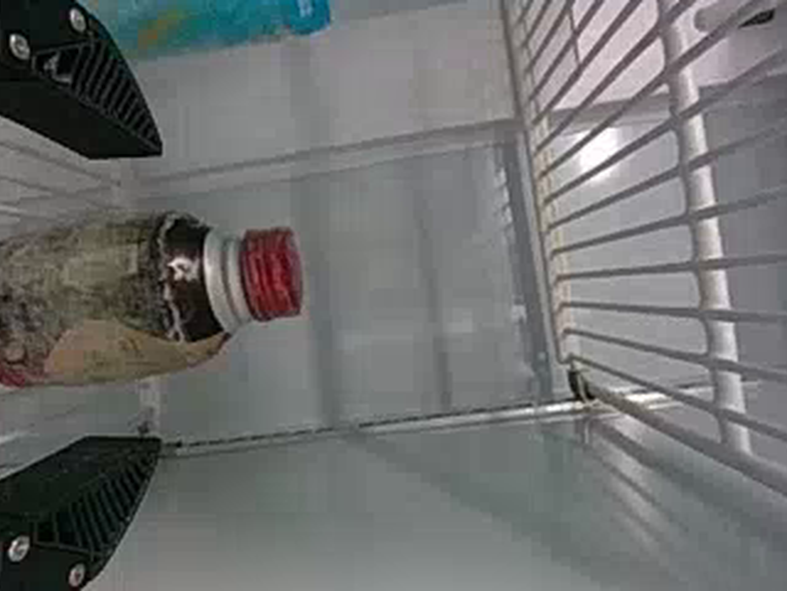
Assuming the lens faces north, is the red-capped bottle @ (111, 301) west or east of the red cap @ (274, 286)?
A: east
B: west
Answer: B
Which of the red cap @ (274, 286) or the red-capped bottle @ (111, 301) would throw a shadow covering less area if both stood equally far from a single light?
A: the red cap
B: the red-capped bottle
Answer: A
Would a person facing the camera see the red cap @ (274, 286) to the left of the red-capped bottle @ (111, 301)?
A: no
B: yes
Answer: B
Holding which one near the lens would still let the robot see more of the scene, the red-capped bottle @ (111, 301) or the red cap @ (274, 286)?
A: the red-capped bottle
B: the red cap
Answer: B
